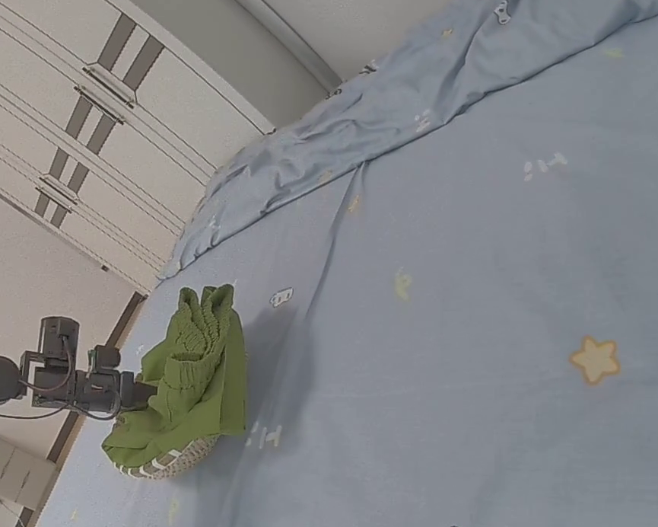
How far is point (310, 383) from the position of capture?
17.11 inches

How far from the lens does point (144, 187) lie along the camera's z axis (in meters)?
1.700

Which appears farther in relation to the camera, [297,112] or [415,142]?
[297,112]

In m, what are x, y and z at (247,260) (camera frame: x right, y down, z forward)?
(-0.170, -0.008, 0.828)

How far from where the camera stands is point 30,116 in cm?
145.8

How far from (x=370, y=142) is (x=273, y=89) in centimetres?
87.8

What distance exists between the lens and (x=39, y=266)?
2774 millimetres

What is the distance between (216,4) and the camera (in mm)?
1395

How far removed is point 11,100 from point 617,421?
213.5 centimetres

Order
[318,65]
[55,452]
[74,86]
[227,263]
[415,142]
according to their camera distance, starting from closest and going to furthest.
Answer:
[415,142] → [227,263] → [74,86] → [318,65] → [55,452]

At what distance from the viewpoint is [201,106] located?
1.355 meters

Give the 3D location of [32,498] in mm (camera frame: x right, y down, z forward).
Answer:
(-2233, 1709, 2098)

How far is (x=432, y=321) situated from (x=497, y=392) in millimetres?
106

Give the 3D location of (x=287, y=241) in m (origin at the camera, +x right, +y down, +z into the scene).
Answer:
(-0.075, -0.041, 0.741)

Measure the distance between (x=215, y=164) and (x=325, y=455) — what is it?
4.596 ft

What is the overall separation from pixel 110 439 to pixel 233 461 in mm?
190

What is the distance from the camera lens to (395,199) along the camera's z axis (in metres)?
0.582

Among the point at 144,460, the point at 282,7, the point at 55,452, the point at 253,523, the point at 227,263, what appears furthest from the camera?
the point at 55,452

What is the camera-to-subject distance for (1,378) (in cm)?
37.0

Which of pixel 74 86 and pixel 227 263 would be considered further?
pixel 74 86

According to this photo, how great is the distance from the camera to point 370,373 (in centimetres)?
38.8

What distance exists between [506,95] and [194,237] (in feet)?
2.850

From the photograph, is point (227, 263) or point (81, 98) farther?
point (81, 98)
